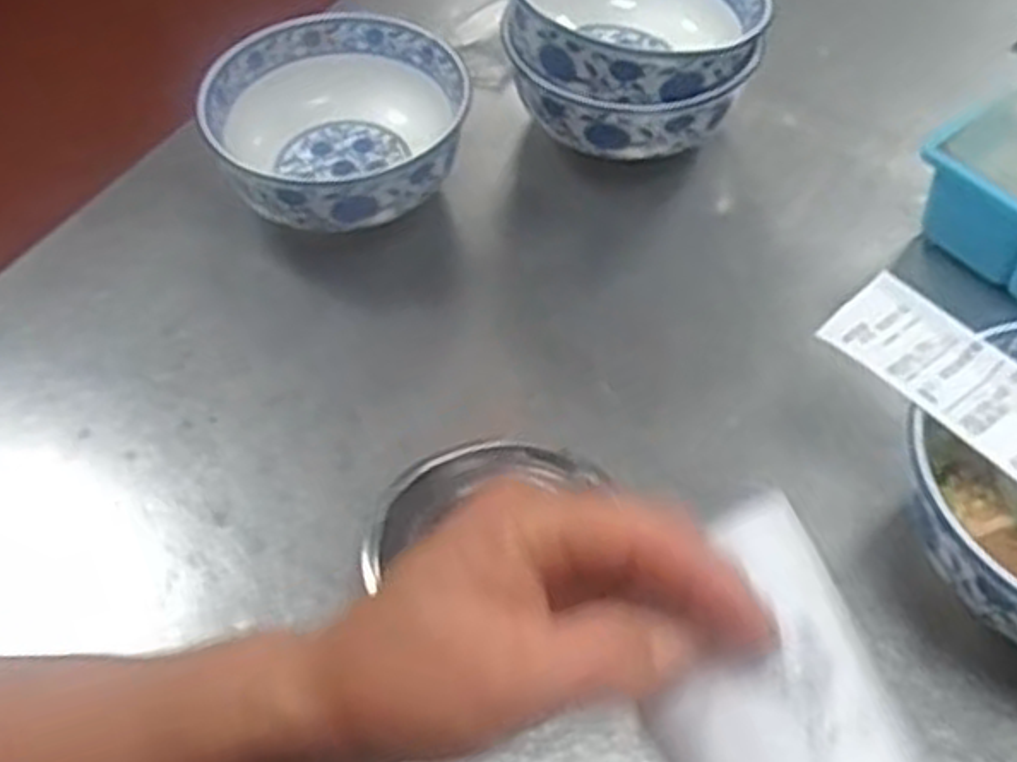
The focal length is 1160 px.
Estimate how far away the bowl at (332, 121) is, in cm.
77.6
